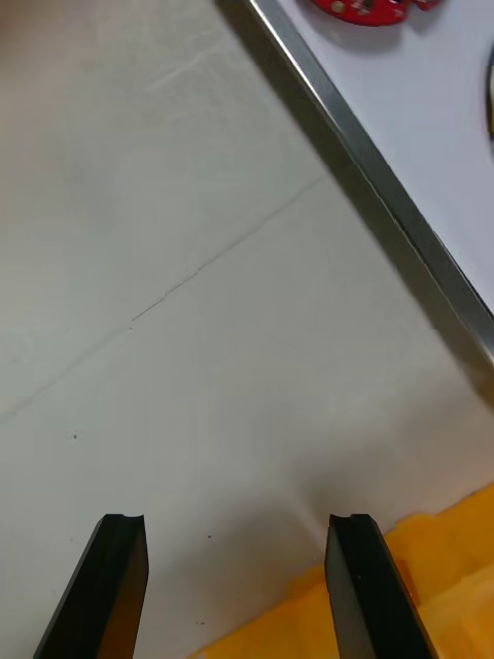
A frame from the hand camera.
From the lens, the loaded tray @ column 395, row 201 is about 0.225 m away.
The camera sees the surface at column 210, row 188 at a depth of 0.232 m.
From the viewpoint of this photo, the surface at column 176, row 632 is 0.276 m away.
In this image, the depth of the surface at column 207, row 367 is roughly 0.247 m.
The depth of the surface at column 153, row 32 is 0.224 m.
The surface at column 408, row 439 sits 0.248 m from the camera.
